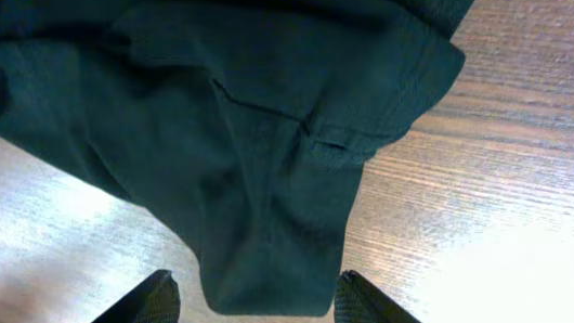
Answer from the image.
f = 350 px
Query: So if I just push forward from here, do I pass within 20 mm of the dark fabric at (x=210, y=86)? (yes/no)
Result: No.
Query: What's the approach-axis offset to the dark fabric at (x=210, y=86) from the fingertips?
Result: About 13.0 cm, forward only.
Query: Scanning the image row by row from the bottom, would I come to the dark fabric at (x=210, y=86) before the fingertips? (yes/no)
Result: No.
